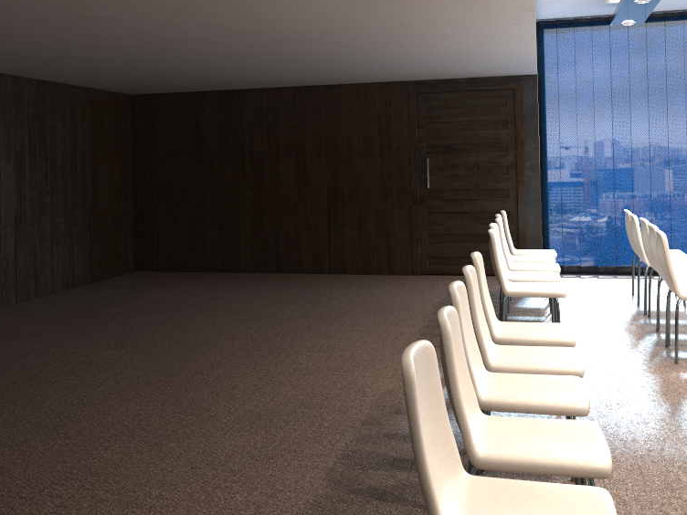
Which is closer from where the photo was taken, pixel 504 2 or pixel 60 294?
pixel 504 2

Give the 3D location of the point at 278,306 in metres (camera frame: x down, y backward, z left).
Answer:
(0.48, -8.20, 0.66)

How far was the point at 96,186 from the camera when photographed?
10067 mm

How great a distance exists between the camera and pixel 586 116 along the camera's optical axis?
32.0ft

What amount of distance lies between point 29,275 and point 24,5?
4.64m

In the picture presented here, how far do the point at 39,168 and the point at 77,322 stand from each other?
2.32 metres

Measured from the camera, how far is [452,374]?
106 inches

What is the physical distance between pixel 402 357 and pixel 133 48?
5.31m

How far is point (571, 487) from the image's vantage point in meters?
2.43

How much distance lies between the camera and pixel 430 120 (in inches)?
393

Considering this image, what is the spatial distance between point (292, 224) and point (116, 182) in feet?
7.96

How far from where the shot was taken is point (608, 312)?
24.9 ft

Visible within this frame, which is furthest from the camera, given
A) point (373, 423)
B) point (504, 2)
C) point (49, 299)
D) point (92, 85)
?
point (92, 85)

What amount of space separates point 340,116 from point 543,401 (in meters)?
7.39

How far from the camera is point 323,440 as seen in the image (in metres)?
4.27

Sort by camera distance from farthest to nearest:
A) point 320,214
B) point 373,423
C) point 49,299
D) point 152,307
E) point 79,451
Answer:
1. point 320,214
2. point 49,299
3. point 152,307
4. point 373,423
5. point 79,451

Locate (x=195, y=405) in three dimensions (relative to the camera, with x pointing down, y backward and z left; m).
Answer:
(0.87, -4.89, 0.88)

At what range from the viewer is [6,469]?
3.91 metres

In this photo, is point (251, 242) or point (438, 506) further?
point (251, 242)

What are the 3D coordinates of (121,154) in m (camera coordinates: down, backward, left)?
(-1.38, -10.66, 3.00)

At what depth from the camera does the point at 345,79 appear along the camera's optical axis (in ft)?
31.7

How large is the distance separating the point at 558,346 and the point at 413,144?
5.99m

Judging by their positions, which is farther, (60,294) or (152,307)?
(60,294)
